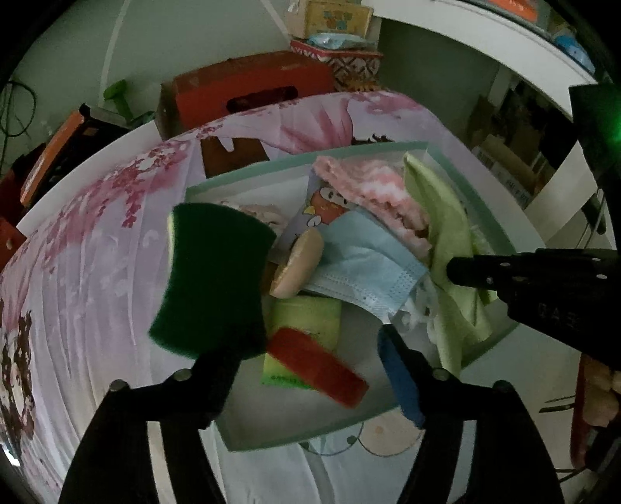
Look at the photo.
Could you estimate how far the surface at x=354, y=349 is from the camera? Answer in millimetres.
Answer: 167 mm.
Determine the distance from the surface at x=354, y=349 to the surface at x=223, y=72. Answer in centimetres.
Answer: 56.0 cm.
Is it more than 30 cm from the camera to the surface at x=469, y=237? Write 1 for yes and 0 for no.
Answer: 0
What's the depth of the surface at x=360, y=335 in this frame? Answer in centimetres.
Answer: 17.2 cm.
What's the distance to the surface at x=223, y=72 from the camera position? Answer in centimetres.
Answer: 36.0 cm.
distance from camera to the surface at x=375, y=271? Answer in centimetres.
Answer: 14.1 cm.
